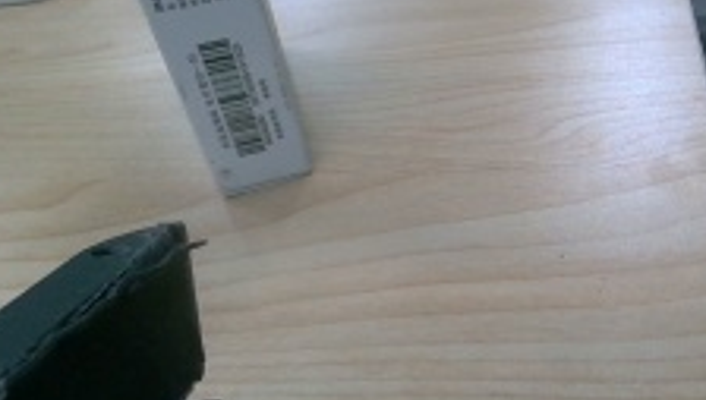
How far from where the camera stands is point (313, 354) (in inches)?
6.43

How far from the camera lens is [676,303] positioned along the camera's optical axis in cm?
14.6

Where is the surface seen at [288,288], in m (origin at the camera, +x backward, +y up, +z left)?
(-0.183, -0.023, 0.016)

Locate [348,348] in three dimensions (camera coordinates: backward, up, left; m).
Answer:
(-0.162, -0.035, 0.001)

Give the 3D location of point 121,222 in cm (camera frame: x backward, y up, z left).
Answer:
(-22.2, -0.7, 6.8)

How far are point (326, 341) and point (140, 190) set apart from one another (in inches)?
3.83

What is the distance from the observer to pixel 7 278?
0.700 ft

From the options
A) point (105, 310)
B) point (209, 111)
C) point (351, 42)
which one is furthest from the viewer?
point (351, 42)

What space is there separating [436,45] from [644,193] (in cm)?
11.5

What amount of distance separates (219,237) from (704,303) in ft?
0.433

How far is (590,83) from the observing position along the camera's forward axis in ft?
0.723

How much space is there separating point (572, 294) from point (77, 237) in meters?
0.148

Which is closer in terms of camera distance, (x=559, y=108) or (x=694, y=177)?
(x=694, y=177)

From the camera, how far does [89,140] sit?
266mm

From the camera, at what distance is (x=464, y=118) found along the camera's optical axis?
0.222m

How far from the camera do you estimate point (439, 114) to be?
227mm

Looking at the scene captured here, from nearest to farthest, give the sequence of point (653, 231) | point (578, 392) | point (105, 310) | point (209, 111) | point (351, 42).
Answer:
point (105, 310) → point (578, 392) → point (653, 231) → point (209, 111) → point (351, 42)

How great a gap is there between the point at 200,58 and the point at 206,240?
51 millimetres

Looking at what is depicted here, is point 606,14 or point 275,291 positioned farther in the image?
point 606,14

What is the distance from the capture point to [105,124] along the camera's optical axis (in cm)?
27.2

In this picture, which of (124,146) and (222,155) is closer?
(222,155)

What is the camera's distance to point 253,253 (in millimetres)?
196

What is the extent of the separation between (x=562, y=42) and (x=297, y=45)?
0.353ft
